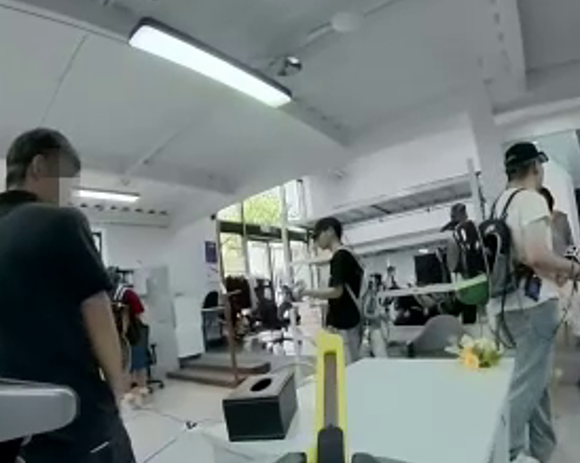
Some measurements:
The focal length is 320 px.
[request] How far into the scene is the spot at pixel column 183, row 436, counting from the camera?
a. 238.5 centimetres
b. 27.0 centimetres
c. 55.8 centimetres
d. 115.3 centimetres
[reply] a.
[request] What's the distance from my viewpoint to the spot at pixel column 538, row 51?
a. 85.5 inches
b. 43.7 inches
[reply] a.
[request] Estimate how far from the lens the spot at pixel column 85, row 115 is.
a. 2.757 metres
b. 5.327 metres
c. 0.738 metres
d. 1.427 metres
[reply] a.
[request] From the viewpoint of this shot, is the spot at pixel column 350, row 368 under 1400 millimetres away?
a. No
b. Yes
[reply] b.
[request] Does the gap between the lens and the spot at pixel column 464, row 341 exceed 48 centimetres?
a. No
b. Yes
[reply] b.
